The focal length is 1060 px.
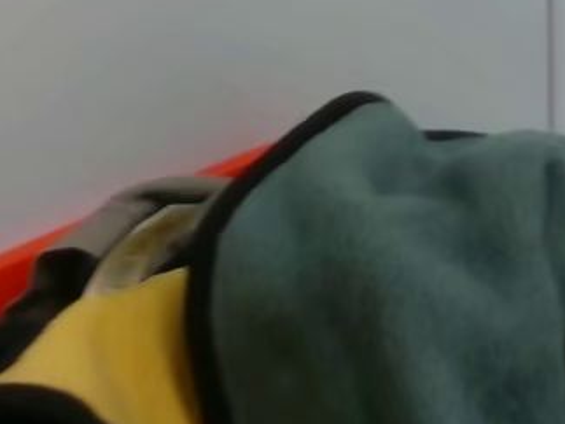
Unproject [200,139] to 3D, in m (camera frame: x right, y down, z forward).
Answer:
(-0.033, -0.029, 0.422)

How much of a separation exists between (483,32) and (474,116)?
1.66 inches

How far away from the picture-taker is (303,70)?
446 mm

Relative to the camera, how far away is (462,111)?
1.718ft

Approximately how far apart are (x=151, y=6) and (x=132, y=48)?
0.017 metres

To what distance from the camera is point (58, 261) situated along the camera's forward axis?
34.0 centimetres

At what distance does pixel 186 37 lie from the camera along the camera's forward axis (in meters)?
0.403

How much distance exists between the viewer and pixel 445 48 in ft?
1.642

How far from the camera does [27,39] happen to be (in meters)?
0.362

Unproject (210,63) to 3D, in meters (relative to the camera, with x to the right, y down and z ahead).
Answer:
(-0.028, -0.058, 0.414)

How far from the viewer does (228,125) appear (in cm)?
42.9

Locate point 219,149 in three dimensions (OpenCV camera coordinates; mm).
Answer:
(-25, -25, 430)

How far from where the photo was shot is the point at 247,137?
1.435ft

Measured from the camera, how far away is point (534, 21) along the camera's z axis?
53.9 cm
